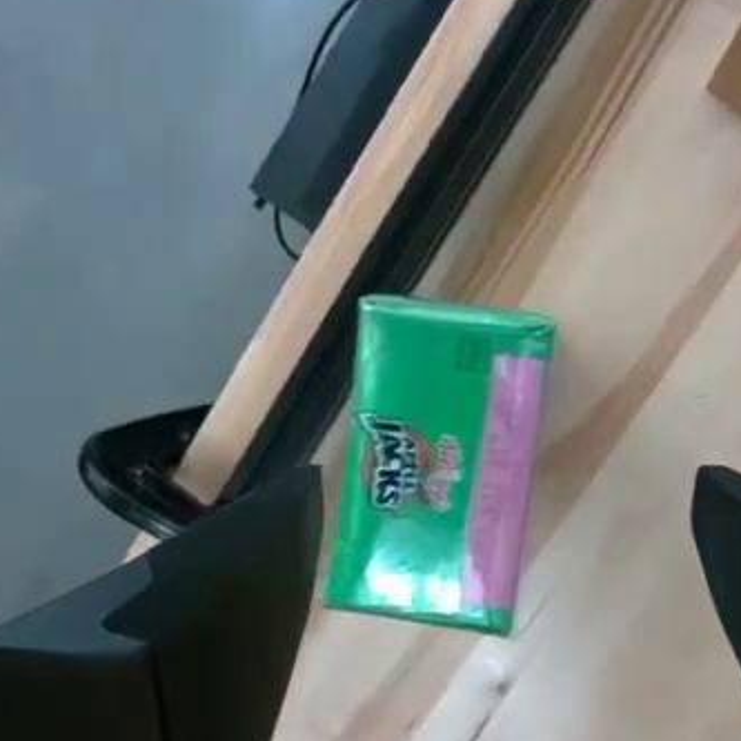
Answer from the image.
Length of the green cereal box (longest side)? A rough figure will do. Reply in plain English. -> Around 3 inches, longest side.
Exceeds 0.8 inches in width: the green cereal box? Yes or no? -> yes
